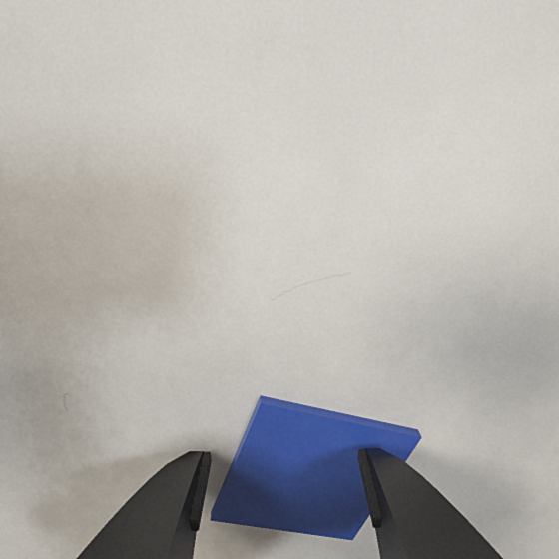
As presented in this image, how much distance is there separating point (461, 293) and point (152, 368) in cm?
9.3

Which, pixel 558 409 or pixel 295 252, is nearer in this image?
pixel 295 252

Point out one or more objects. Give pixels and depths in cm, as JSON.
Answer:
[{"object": "tile", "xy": [304, 469], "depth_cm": 13.6}]

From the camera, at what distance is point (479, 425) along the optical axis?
0.139 m

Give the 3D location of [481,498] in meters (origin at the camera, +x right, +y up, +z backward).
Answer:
(0.081, -0.087, -0.158)

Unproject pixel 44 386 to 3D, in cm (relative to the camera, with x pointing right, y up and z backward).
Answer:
(-6.9, -3.2, -11.7)

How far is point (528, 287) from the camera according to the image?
116 millimetres

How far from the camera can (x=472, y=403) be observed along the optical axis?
0.134 metres

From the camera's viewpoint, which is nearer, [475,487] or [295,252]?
[295,252]

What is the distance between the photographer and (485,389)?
0.132 metres

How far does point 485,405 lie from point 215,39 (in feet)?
0.446

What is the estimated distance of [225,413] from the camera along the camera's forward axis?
12.7 centimetres

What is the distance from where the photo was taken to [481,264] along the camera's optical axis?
11.1 centimetres

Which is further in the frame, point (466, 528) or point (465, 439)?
point (465, 439)

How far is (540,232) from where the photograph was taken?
0.355 feet

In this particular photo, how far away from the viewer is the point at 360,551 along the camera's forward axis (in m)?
0.166

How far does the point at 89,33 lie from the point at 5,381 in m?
0.096
